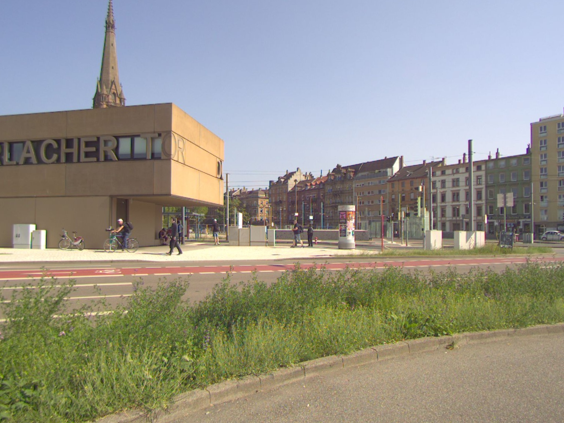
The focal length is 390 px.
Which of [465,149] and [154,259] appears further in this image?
[465,149]

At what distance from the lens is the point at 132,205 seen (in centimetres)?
2263

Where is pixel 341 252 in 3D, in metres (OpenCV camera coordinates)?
(2.98, 2.01, 20.01)

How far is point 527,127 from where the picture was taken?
8455 centimetres

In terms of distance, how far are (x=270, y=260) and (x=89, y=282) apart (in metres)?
7.77

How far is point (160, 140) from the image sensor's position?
65.3ft

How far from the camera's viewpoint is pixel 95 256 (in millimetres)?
15215

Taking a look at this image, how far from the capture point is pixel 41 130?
2101 cm

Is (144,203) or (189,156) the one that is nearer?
(189,156)

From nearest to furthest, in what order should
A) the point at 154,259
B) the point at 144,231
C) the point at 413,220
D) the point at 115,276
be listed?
the point at 115,276
the point at 154,259
the point at 144,231
the point at 413,220

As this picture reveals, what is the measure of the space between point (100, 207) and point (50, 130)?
540 centimetres

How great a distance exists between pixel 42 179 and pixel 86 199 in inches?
119

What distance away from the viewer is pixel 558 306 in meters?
6.24

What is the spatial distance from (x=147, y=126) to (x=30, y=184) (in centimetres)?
789

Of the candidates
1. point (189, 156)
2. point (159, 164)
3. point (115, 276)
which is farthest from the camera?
point (189, 156)

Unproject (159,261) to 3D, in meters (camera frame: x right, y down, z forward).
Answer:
(-4.79, 1.86, 14.71)

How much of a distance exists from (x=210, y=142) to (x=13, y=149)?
13.0m

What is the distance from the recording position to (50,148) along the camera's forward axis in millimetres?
21155

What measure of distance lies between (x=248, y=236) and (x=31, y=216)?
13.8 meters

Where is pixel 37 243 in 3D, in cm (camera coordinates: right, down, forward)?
(-1349, 172, 2025)

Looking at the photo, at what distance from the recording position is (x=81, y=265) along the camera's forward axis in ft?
38.7

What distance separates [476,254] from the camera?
20.2 m
